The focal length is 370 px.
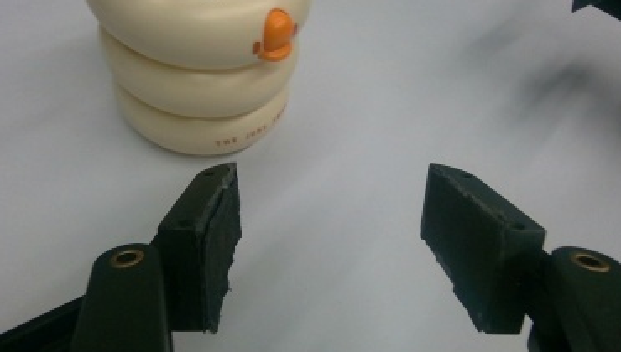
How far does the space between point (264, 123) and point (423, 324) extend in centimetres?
13.9

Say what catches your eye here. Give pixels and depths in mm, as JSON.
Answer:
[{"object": "orange knob", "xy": [277, 34], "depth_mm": 150}]

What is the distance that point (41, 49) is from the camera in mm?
229

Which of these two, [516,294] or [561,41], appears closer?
[516,294]

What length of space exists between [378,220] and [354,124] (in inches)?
2.89

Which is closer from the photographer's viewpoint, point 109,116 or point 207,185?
point 207,185

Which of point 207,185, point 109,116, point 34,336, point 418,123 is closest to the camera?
point 34,336

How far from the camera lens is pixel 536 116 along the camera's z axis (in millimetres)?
314

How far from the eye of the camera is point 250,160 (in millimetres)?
222

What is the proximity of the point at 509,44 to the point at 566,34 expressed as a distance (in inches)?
3.74

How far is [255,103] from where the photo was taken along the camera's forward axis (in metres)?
0.19

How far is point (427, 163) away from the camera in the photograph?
0.837 feet

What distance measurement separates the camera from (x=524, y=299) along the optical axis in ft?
0.24

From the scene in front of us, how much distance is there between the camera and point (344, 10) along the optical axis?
1.085ft

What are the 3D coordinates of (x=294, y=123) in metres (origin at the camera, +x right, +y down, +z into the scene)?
(-0.011, -0.036, 0.245)

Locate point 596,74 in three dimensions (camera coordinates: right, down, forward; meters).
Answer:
(0.290, -0.103, 0.373)

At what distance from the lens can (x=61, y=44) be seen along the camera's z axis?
235 millimetres

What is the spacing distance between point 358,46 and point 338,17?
0.04 m
